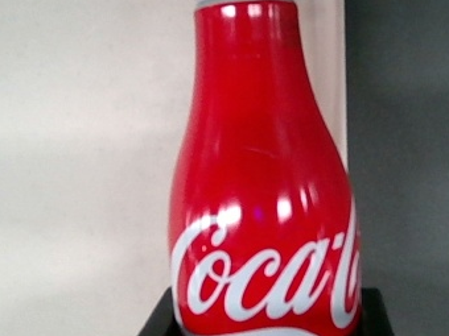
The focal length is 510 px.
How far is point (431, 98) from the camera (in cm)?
18.7
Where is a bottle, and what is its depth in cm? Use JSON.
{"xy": [264, 262], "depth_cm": 11.0}
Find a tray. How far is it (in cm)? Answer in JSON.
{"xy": [33, 27], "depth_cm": 18.6}
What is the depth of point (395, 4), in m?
0.18
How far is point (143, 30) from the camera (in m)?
0.18
